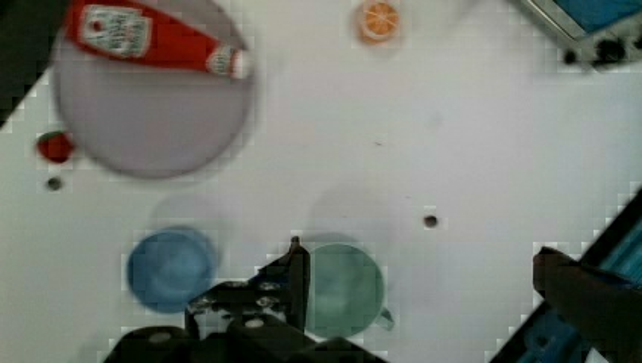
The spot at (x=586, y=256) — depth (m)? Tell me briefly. Depth: 0.553 m.
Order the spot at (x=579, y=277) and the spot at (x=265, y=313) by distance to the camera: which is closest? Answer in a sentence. The nearer one is the spot at (x=265, y=313).
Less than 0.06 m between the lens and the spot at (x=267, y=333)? no
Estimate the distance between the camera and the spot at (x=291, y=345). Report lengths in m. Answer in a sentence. I'd say 0.092 m.
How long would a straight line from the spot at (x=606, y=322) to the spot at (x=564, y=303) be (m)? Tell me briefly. ~0.024 m
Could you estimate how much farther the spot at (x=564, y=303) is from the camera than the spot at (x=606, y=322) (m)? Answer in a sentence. Depth difference is 0.024 m.
